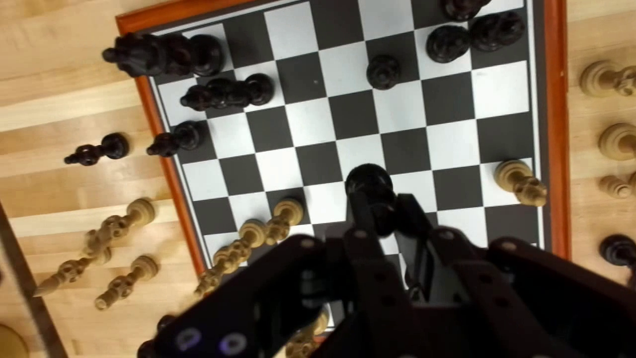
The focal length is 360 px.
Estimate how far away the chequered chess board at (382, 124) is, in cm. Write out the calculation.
Actual span ≈ 29.3 cm
Edge pixels: (203, 135), (538, 116)
Span in pixels = sqrt((538 - 203)^2 + (135 - 116)^2) = 336 px
Distance = focal length * actual span / span in pixels = 360 * 29.3 / 336 = 31.4 cm
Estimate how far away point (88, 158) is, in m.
0.348
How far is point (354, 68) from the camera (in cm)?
30.9
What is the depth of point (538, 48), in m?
0.278
